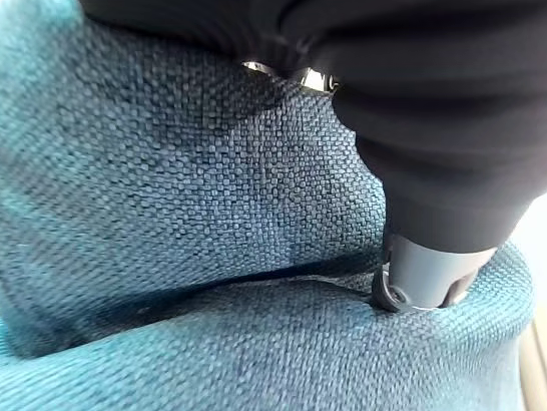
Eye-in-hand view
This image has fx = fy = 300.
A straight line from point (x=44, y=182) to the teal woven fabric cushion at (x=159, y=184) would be 33 millimeters long.
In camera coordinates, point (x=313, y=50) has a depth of 75 millimeters.
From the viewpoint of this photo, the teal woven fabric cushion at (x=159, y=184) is 92 millimeters away.
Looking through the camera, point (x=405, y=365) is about 95 millimeters away.
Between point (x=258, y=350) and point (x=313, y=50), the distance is 87 millimeters.
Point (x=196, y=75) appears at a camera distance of 86 millimeters.
